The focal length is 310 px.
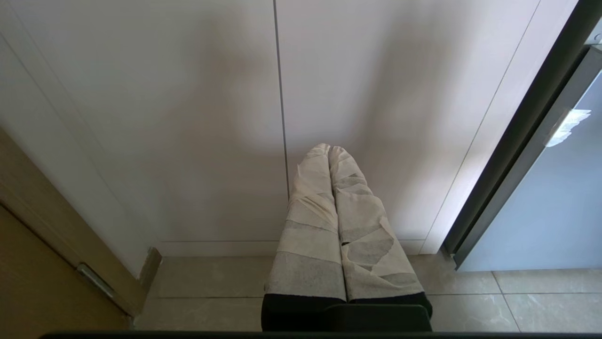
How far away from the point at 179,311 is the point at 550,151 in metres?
1.108

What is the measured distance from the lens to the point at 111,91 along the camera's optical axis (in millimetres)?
624

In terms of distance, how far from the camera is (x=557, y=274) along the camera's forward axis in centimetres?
105.4

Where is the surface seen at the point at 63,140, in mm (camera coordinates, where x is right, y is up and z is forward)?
(-506, 67, 660)

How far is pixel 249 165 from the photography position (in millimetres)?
789

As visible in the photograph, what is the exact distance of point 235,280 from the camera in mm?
1066

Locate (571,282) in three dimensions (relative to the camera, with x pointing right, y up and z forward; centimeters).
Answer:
(92.1, -37.7, 103.3)

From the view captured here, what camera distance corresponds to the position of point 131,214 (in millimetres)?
917

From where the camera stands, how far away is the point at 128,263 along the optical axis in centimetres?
91.5

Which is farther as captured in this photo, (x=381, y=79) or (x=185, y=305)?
(x=185, y=305)

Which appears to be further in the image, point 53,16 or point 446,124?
point 446,124

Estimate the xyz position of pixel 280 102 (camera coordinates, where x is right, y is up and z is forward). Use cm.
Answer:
(-4.2, 14.7, 65.7)

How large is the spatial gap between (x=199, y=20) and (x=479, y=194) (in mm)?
853

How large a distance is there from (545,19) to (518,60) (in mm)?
77

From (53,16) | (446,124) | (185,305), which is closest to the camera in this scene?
(53,16)

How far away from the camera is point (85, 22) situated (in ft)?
1.730

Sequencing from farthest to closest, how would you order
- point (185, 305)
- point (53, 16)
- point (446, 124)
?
point (185, 305) > point (446, 124) > point (53, 16)

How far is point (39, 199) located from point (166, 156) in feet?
0.841

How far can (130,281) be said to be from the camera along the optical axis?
916 millimetres

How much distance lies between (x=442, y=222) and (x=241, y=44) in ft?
2.673

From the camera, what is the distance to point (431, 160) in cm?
79.1

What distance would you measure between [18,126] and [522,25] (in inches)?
36.34

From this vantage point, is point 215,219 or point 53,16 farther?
point 215,219
